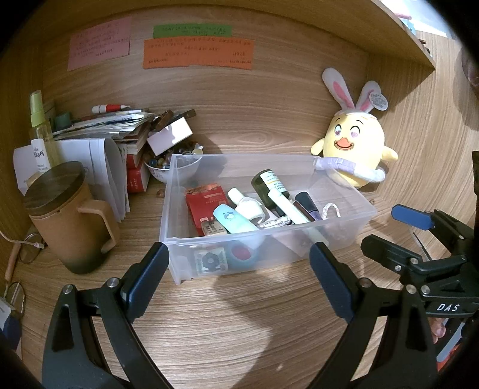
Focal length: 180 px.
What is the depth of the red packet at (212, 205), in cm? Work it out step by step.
True size: about 5.5 cm
Endpoints: (191, 214), (227, 200)
Apparent size = sqrt((227 - 191)^2 + (214 - 200)^2) = 39 px
Distance from the camera = focal length * true size / apparent size = 180 * 5.5 / 39 = 25.4 cm
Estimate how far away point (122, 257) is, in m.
0.191
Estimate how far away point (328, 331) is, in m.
0.138
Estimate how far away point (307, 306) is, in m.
0.166
